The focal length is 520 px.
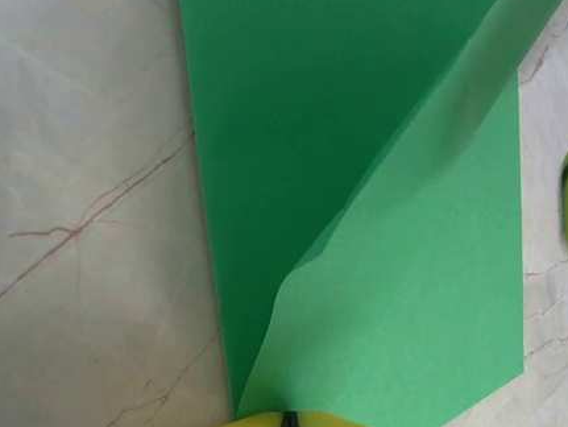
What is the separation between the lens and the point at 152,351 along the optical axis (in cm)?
7.7

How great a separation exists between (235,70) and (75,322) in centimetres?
4.5

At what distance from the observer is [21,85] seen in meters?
0.065

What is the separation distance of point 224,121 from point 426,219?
0.053m

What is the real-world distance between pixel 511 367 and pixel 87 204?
0.122 metres

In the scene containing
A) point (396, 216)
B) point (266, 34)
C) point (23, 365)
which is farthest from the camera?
point (396, 216)

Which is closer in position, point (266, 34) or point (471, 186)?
point (266, 34)

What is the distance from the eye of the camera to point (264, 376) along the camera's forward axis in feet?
0.292

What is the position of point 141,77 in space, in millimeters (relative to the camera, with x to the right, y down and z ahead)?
(-20, -19, 75)

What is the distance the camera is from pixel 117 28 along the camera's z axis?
0.237ft

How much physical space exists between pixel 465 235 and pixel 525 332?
4.3 centimetres

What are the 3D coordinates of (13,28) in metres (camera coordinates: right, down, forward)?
(-0.033, -0.023, 0.065)

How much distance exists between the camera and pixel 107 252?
73 mm

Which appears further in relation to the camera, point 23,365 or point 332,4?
point 332,4

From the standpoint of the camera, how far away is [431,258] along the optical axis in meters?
0.116

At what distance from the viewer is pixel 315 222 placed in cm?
9.4

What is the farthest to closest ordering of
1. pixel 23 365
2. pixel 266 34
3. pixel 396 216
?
pixel 396 216, pixel 266 34, pixel 23 365

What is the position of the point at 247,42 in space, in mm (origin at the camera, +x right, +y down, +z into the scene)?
(-6, -27, 85)

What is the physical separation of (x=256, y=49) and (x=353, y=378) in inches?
2.55

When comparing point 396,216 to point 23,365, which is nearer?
point 23,365

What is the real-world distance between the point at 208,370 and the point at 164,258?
0.067 feet

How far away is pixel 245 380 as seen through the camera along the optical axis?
0.087 metres

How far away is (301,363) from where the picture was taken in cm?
9.4
